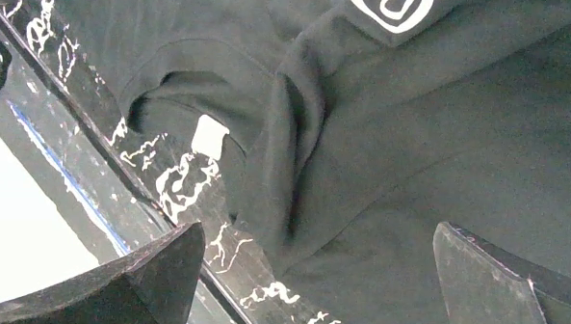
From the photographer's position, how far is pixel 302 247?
31.0 centimetres

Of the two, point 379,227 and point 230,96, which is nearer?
point 379,227

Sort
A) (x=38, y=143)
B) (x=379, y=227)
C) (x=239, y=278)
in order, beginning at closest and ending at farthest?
(x=379, y=227)
(x=239, y=278)
(x=38, y=143)

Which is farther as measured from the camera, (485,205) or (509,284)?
(485,205)

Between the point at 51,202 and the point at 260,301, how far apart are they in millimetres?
297

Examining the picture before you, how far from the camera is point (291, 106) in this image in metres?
0.249

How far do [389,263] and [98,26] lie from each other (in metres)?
0.313

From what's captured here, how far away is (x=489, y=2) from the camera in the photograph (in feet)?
0.606

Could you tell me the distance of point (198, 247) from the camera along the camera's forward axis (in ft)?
0.477

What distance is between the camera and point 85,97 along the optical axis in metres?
0.421

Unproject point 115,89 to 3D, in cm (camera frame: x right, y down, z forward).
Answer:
(-15.0, -6.4, 38.8)

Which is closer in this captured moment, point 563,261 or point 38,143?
point 563,261

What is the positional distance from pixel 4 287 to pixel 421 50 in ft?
2.334

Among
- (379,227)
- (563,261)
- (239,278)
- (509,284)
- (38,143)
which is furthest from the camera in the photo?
(38,143)

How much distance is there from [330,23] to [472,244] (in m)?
0.151

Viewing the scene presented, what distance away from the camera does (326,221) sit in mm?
294

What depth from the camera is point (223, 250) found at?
373 mm

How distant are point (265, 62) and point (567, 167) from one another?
19.5 cm

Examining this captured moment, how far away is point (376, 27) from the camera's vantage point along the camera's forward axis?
0.227 meters

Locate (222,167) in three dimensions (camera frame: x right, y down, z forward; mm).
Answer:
(-49, 4, 337)

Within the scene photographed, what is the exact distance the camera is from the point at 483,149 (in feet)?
0.737

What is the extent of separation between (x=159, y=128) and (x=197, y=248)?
248 millimetres

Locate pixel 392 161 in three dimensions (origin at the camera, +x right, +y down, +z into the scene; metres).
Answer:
(0.067, 0.000, 0.257)
